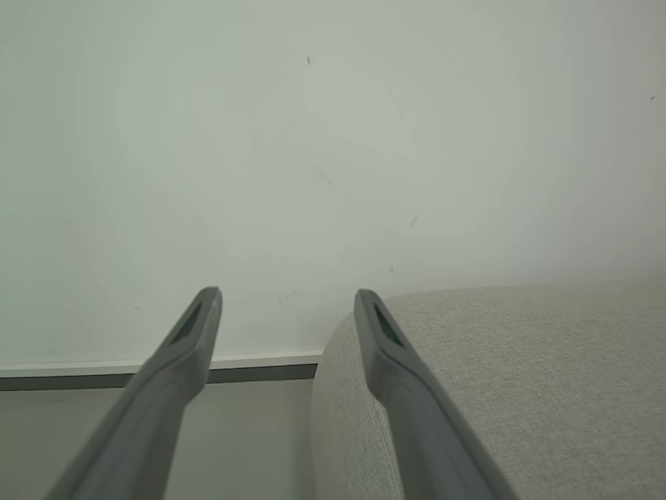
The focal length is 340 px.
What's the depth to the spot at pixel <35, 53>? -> 43.3 cm
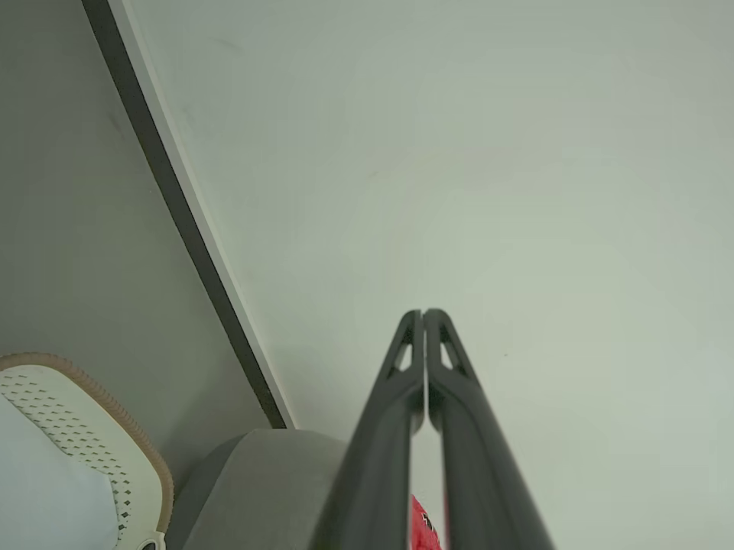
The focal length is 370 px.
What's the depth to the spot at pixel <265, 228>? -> 72.2 cm
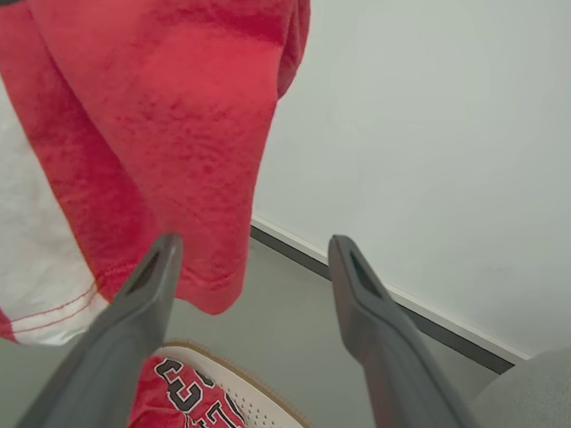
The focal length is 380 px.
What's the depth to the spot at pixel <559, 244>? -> 55.7 cm
